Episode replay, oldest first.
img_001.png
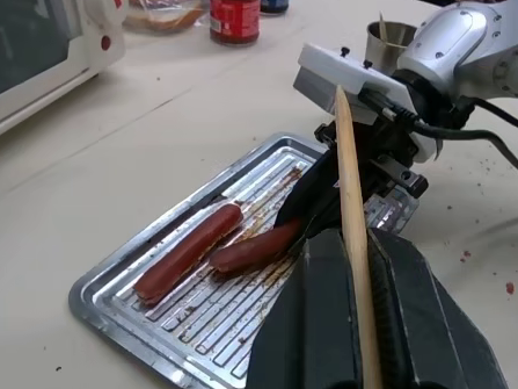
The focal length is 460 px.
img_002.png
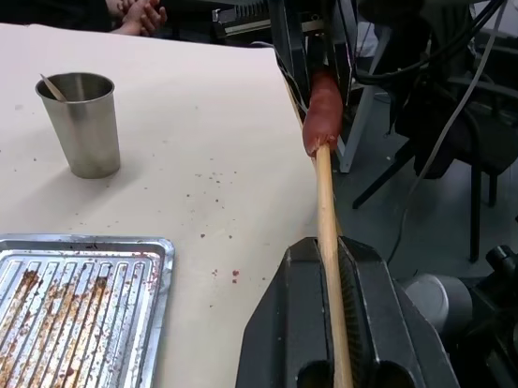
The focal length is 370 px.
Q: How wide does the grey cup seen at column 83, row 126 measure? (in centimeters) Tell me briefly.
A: Just about 5.5 cm.
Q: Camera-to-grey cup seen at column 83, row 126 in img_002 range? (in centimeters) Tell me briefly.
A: Close to 32.5 cm.
